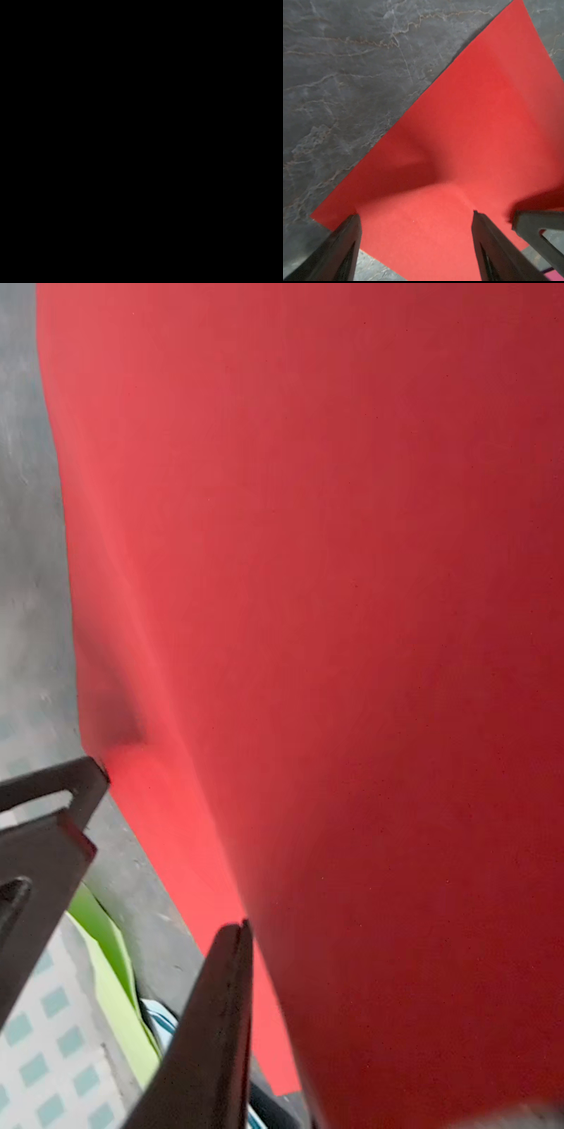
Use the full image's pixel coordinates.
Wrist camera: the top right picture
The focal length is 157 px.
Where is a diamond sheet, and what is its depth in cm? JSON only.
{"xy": [466, 136], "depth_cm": 11.9}
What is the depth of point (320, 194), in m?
0.088
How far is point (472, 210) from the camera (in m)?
0.129
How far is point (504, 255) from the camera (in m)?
0.064
